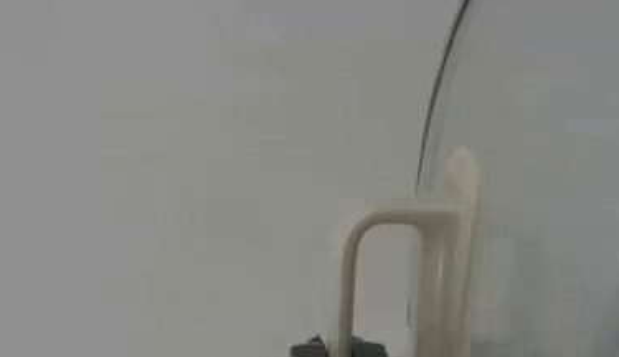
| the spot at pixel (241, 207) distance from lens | 0.58 meters |
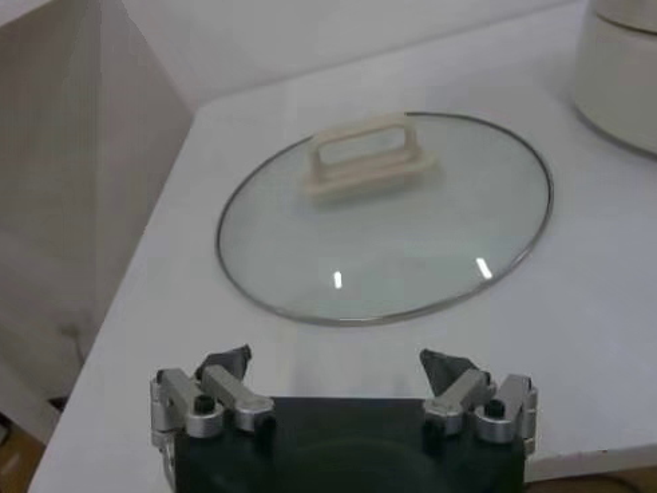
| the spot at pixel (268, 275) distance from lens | 0.34 meters |
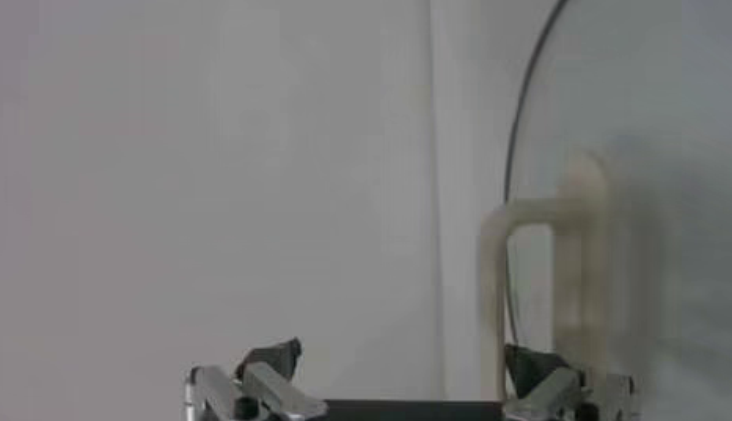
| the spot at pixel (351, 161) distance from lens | 0.53 meters |
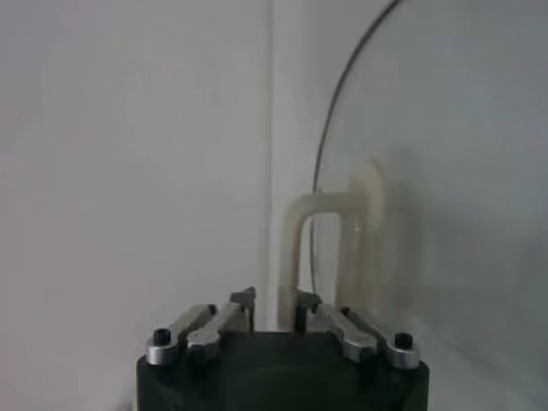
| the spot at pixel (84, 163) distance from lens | 0.47 meters |
